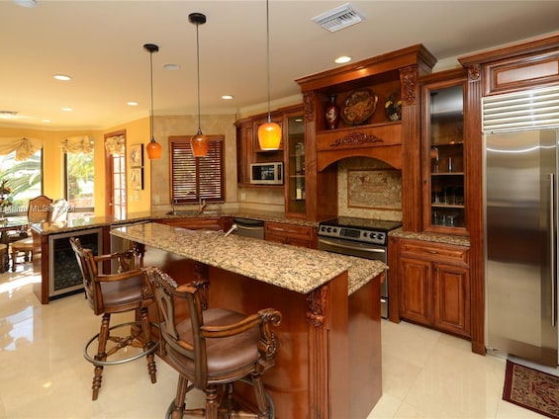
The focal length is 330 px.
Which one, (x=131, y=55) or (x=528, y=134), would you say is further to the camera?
(x=131, y=55)

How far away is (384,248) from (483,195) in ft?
3.34

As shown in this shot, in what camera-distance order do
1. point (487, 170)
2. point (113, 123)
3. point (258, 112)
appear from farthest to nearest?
1. point (113, 123)
2. point (258, 112)
3. point (487, 170)

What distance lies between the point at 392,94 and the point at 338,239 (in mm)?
1744

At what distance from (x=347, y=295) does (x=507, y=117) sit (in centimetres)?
206

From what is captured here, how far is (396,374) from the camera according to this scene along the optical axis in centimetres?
258

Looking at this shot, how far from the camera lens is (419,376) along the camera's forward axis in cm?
257

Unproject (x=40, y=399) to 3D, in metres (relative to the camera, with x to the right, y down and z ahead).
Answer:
(-1.65, 1.31, 2.22)

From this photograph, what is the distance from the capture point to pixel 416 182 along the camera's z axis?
3372 mm

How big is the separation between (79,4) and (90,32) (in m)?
0.45

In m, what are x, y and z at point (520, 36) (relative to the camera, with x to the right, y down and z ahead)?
(2.13, -1.54, 3.04)

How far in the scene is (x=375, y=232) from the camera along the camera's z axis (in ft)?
11.5

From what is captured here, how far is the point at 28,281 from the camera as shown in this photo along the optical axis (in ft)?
15.7

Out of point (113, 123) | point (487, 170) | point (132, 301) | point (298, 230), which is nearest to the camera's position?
point (132, 301)

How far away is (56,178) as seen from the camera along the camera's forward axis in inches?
295

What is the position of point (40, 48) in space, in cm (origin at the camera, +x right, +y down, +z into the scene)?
(-221, -148, 297)

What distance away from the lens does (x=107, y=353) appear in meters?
2.34

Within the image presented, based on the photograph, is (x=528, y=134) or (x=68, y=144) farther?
(x=68, y=144)

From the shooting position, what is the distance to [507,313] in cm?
275

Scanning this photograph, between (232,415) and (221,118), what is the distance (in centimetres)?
492

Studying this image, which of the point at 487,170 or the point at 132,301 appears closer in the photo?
the point at 132,301

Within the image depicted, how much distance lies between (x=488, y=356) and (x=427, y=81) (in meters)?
2.52

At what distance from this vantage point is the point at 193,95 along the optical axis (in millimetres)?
4785
